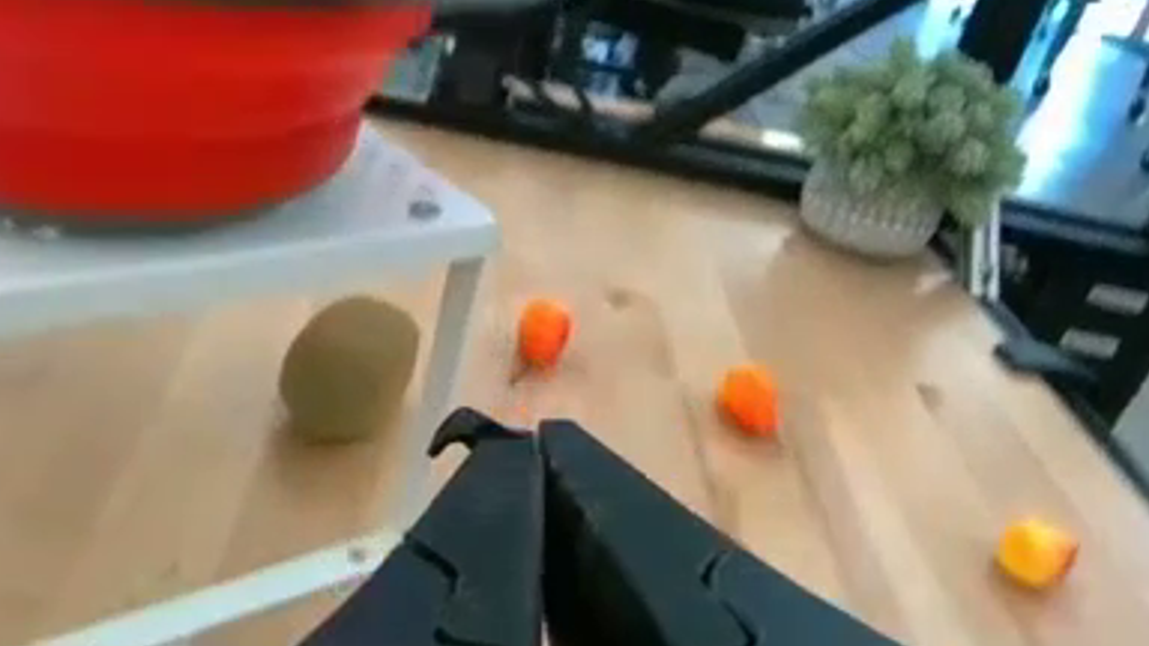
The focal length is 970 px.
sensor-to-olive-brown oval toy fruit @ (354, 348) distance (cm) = 38.6
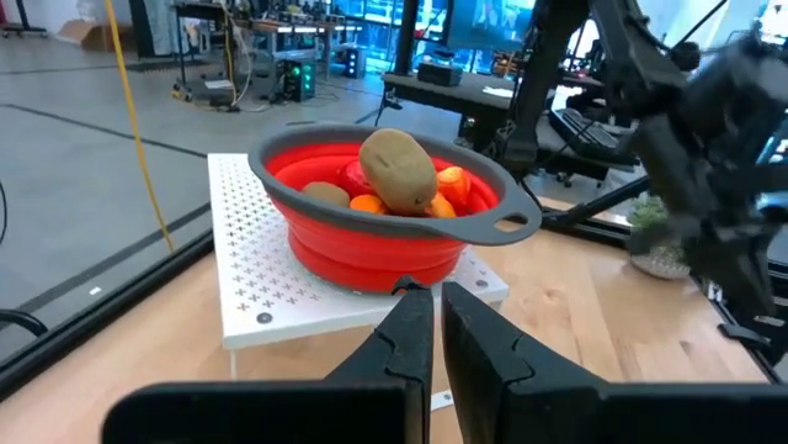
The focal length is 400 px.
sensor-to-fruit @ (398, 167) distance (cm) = 28.1
